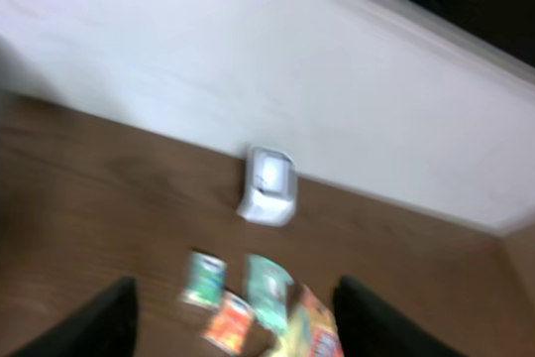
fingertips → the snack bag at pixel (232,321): 16.4 inches
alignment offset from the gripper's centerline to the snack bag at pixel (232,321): left 0.1 inches and down 12.8 inches
